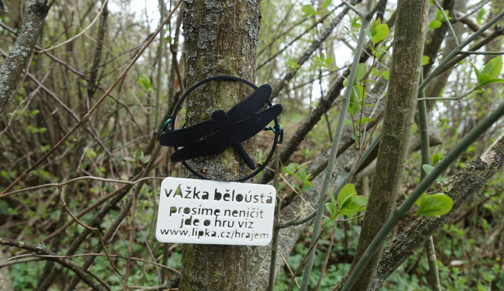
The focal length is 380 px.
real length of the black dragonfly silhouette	4 inches
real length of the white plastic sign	3 inches
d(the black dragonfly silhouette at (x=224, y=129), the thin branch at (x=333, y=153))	4 inches
